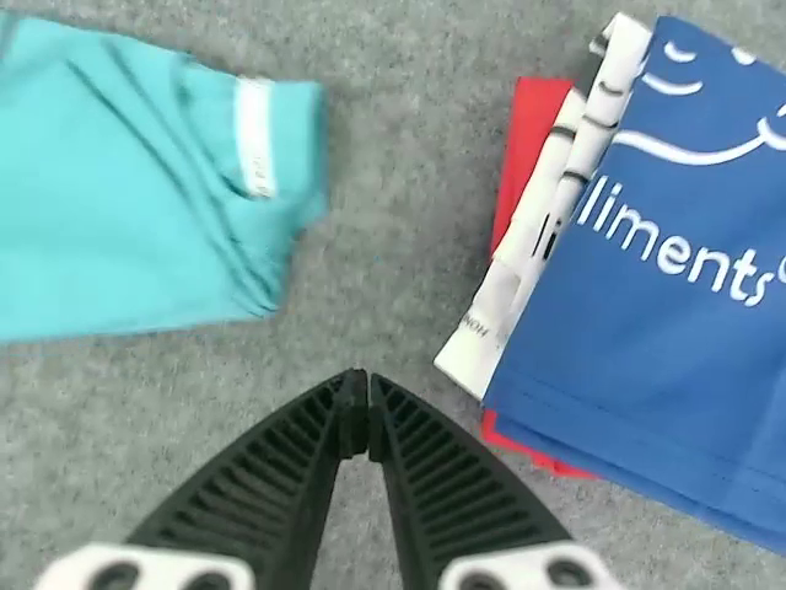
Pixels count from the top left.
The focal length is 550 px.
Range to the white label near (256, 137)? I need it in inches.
The depth is 8.3 inches.
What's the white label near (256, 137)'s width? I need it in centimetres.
roughly 1.3 centimetres
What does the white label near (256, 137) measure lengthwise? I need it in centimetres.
I make the white label near (256, 137) about 4.5 centimetres.
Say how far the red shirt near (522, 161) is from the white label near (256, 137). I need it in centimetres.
Close to 10.9 centimetres.
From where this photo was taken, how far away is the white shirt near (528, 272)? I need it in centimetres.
22.3 centimetres, roughly.
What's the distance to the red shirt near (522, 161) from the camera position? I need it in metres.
About 0.235 metres.
